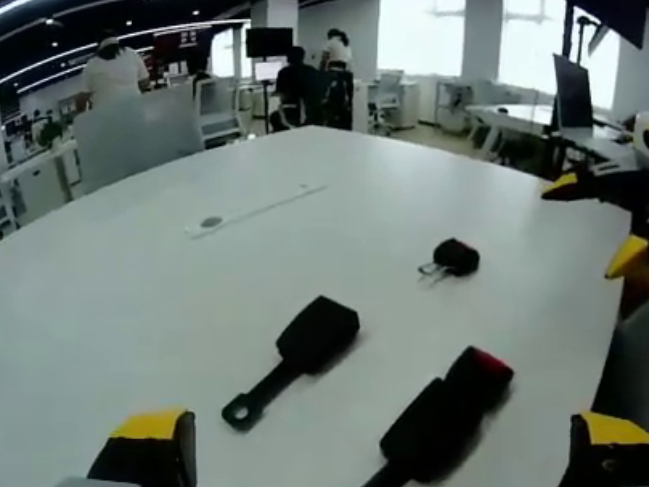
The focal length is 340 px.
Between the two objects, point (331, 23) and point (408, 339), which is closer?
point (408, 339)

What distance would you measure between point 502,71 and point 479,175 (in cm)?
432.0

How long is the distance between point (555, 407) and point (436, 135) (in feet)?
14.62

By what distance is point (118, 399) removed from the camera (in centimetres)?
25.5

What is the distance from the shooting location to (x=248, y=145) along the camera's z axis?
0.96m

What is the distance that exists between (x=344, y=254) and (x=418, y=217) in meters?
0.16

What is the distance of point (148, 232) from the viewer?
52.5cm

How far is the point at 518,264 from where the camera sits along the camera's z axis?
40.3cm

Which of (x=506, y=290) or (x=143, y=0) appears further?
(x=143, y=0)

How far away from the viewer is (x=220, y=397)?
265mm

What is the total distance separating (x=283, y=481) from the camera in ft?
0.65

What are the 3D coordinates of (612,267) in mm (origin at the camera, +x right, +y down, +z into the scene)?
(264, 22, 230)

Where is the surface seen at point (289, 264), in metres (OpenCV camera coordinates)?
(-0.044, 0.026, 0.429)

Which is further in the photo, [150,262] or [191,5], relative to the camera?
[191,5]

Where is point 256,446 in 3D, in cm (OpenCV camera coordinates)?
(-5.8, 15.3, 22.5)

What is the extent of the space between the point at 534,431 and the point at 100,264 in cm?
58.4

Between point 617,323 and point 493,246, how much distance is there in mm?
211

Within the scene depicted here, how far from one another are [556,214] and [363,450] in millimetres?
554

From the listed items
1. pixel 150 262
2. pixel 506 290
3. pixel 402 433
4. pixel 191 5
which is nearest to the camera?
pixel 402 433

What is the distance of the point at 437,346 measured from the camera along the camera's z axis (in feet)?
0.98

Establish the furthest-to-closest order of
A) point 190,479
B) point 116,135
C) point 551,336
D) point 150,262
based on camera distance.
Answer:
1. point 116,135
2. point 150,262
3. point 551,336
4. point 190,479

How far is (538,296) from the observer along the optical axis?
1.126ft

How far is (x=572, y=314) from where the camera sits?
1.022ft
